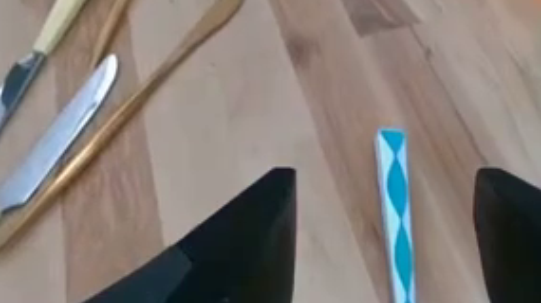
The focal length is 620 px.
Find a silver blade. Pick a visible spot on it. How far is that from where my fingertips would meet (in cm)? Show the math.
Where the fingertips would meet: at (388, 194), depth ≈ 10.9 cm
Silver blade: at (23, 182), depth ≈ 31.2 cm
Ahead = object depth − fingertip depth = 31.2 − 10.9 = 20.3 cm
Right of the fingertips ≈ -16.6 cm
Down from the fingertips ≈ 2.9 cm
Straight-line distance = √(ahead² + right² + down²) = √(20.3² + (-16.6)² + 2.9²) = 26.4 cm
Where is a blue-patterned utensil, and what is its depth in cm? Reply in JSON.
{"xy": [390, 137], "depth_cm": 31.8}
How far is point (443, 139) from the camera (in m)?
0.327
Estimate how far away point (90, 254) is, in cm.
29.0
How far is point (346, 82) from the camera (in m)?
0.351
